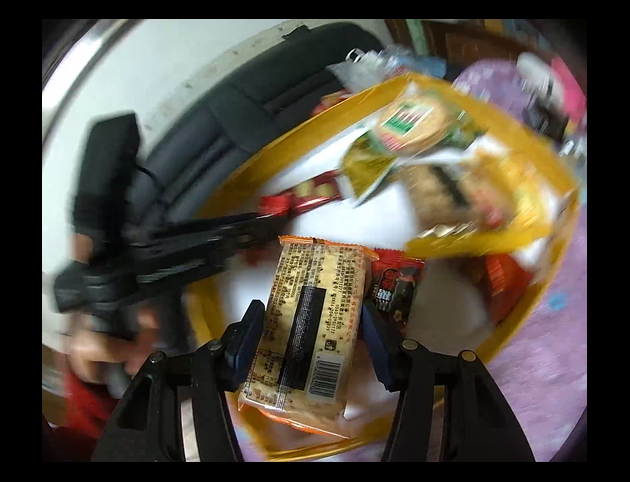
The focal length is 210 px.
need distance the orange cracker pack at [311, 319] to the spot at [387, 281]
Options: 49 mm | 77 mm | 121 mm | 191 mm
49 mm
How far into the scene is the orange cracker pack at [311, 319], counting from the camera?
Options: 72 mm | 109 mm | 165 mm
109 mm
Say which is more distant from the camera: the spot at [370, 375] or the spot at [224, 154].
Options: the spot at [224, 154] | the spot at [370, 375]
the spot at [224, 154]
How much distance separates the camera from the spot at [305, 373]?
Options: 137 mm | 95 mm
95 mm
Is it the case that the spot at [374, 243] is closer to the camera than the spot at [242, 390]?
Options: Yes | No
No
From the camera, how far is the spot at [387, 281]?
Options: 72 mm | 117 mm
117 mm
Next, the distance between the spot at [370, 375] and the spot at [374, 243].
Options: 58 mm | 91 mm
91 mm
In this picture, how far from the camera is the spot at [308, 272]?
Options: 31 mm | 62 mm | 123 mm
123 mm
